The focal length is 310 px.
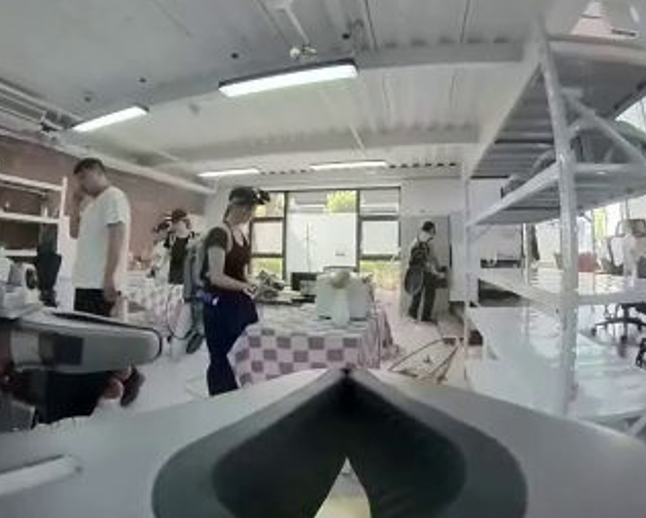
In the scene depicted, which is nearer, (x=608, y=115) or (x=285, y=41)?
(x=608, y=115)

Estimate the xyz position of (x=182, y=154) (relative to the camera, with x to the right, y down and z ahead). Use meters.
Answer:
(-2.272, -1.615, 4.557)

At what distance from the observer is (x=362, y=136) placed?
4027 millimetres

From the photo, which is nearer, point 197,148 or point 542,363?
point 542,363

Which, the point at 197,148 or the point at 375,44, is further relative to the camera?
the point at 197,148

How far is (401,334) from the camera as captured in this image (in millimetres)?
4121

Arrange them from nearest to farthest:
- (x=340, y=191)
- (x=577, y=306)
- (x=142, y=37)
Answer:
(x=577, y=306) → (x=142, y=37) → (x=340, y=191)

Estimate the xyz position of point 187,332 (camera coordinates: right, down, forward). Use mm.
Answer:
(-1410, 782, 3110)

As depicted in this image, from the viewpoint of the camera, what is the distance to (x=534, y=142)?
156.1 cm

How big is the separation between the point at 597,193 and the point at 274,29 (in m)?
2.44

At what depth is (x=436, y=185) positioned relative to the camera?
4.37 m

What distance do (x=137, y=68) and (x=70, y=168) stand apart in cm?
249.7

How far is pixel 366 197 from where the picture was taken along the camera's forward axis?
4550 mm

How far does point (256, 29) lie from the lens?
2.01 metres

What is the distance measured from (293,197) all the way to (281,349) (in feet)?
11.09

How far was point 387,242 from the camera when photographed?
14.808ft

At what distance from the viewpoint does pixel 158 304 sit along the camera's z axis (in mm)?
2731

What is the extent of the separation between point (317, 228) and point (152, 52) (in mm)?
3076

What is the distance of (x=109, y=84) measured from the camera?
2.67m

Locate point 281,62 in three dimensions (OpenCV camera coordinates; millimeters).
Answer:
(-414, -1780, 2466)

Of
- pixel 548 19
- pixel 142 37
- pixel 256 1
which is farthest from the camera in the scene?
pixel 142 37

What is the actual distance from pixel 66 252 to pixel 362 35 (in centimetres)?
429.7

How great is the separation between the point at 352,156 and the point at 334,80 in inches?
60.46
